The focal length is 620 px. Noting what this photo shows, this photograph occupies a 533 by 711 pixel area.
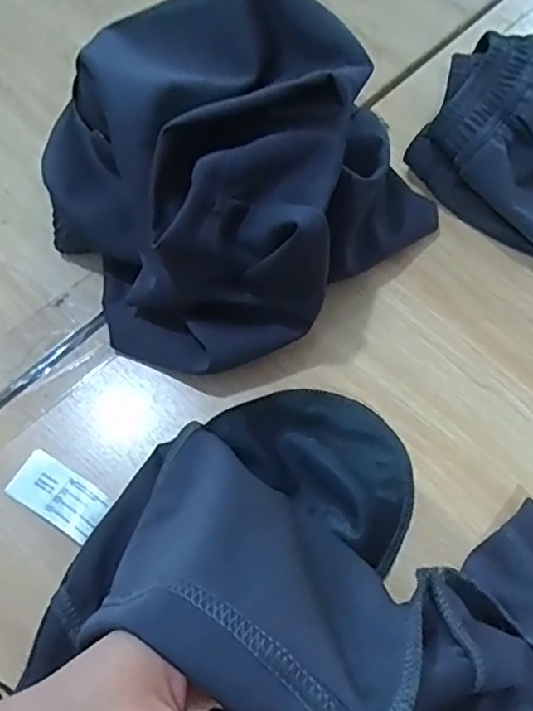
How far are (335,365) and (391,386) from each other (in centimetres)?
3.9

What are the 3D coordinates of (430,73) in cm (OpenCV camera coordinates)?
(13.1, -22.4, 50.3)

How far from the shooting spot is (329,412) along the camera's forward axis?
14.84 inches

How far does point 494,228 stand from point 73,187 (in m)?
0.280

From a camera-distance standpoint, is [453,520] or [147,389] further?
[147,389]

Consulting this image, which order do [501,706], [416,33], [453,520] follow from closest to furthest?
[501,706], [453,520], [416,33]

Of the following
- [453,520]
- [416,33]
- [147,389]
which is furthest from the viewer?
[416,33]

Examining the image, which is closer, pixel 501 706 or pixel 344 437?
pixel 501 706

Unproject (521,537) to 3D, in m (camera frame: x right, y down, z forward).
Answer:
(0.143, 0.102, 0.339)

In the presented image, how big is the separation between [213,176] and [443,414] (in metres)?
0.199

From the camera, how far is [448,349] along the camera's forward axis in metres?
0.404

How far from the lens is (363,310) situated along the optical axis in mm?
420

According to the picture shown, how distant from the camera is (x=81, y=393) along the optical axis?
1.321ft

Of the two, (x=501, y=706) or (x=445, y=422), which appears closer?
(x=501, y=706)

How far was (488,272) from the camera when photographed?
1.401ft

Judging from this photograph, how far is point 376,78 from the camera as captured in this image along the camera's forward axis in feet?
1.630

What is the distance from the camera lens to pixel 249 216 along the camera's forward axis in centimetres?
36.0

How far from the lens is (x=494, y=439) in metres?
0.380

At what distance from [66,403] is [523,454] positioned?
0.287m

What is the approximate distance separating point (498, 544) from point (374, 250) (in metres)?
0.196

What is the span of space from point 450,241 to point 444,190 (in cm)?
3.6

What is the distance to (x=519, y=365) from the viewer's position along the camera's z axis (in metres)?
0.396

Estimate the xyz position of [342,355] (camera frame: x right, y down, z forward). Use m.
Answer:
(0.050, 0.000, 0.405)
